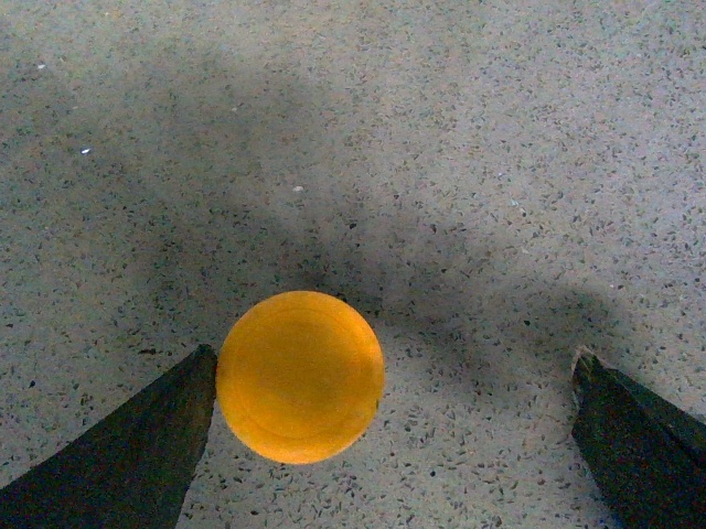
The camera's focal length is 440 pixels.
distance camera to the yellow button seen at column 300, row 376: 96 mm
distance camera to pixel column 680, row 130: 206 mm
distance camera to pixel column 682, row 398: 161 mm
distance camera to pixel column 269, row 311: 102 mm
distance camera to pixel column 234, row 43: 233 mm
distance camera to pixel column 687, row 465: 70 mm
